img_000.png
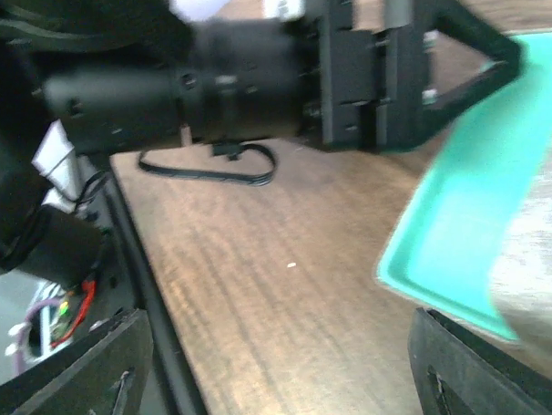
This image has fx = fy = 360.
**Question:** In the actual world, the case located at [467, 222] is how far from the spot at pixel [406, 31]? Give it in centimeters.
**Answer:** Roughly 9.9cm in a straight line.

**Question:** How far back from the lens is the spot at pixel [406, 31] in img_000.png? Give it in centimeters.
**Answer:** Roughly 12.7cm.

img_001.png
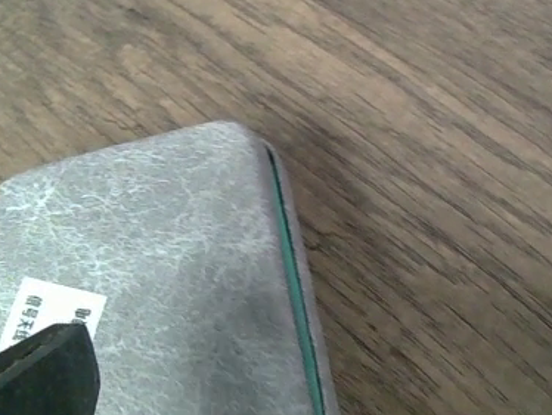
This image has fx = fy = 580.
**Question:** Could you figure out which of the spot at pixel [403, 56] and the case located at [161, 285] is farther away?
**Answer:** The spot at pixel [403, 56] is further.

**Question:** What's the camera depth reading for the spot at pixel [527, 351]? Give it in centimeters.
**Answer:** 14.3cm, roughly.

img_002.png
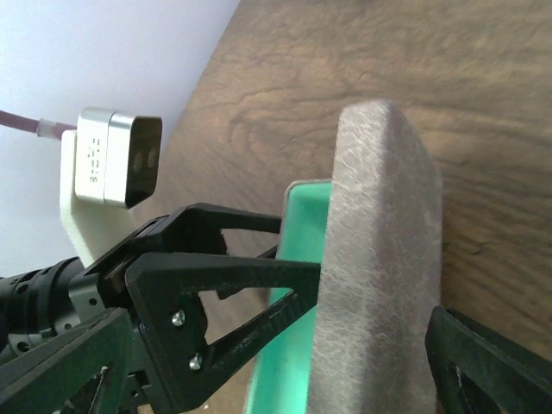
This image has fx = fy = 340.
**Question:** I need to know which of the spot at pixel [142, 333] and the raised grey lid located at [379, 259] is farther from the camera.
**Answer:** My answer is the spot at pixel [142, 333].

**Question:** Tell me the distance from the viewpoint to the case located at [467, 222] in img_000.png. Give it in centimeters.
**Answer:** Approximately 17.7cm.

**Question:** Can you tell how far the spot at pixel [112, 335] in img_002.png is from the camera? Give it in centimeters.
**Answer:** Depth: 8.3cm.

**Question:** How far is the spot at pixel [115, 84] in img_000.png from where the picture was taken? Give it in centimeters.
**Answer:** Close to 13.8cm.

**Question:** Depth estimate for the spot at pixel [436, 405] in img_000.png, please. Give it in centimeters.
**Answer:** I'd estimate 8.5cm.

